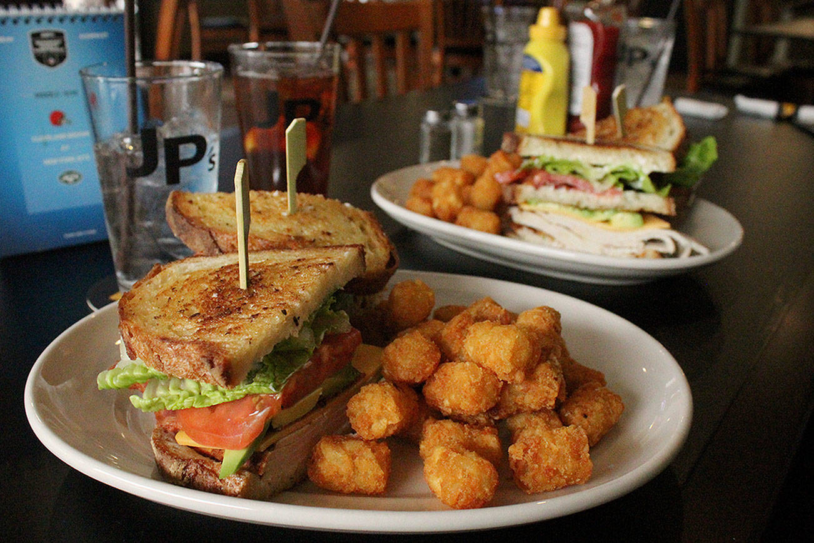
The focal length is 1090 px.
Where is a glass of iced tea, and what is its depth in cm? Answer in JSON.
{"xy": [282, 102], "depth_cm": 80.4}
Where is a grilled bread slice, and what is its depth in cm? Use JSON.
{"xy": [229, 313], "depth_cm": 51.2}
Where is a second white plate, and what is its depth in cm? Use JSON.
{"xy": [559, 259], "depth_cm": 71.2}
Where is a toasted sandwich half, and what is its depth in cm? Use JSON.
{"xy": [242, 365], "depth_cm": 47.7}
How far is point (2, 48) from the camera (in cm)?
67.8
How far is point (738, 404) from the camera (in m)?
0.581
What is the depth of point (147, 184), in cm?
67.3
